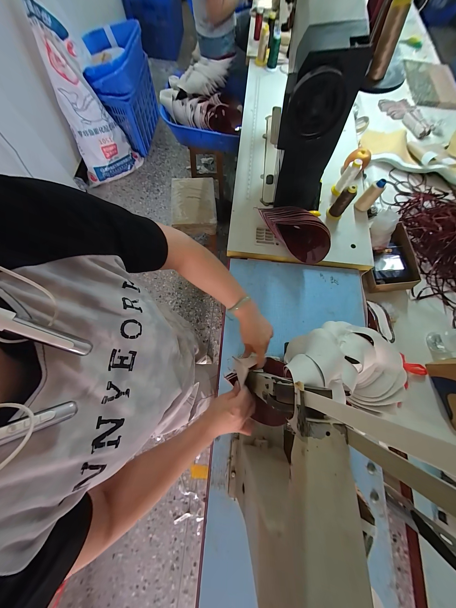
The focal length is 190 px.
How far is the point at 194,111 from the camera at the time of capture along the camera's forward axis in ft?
3.759

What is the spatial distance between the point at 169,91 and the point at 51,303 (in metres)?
1.563

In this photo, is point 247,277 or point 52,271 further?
point 247,277

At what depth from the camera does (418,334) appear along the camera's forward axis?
753 millimetres

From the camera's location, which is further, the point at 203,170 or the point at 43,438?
the point at 203,170

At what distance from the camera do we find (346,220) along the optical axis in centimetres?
77.5

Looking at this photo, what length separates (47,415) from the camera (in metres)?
0.154

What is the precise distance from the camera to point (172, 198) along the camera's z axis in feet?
3.662

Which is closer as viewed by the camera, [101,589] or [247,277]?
[247,277]

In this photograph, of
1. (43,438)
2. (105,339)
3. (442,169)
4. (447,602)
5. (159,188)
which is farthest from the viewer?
(159,188)

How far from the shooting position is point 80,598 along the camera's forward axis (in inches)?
39.71

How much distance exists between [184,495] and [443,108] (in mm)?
2831

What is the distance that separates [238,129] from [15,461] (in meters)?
1.523

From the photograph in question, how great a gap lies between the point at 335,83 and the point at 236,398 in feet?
2.172

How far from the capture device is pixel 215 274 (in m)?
0.431

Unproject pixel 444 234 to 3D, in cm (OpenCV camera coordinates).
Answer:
(88.3, -28.2, 78.8)

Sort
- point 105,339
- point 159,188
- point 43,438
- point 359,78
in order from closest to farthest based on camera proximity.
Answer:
point 43,438 → point 105,339 → point 359,78 → point 159,188

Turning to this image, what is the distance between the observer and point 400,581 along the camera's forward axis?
1.079m

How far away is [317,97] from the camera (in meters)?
0.406

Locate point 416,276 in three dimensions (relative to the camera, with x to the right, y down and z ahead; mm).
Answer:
(692, -103, 711)

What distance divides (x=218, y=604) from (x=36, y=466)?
27.75 inches

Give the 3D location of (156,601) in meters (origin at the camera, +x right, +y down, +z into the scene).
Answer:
(-0.372, 1.550, 1.009)

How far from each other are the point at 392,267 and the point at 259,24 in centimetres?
145.6
